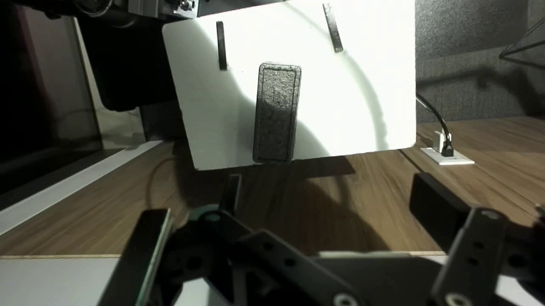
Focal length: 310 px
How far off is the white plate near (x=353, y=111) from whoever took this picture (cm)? About 39.1cm.
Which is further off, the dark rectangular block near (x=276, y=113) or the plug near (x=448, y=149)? The plug.
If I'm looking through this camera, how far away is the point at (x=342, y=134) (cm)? About 39.8cm.
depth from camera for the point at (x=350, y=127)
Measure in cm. About 39.5cm.
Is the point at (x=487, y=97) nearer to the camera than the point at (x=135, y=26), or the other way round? The point at (x=135, y=26).
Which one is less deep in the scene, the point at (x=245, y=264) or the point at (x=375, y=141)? The point at (x=245, y=264).
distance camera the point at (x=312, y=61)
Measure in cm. About 38.4cm.
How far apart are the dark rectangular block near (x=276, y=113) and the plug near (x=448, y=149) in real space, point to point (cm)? About 68.5cm.
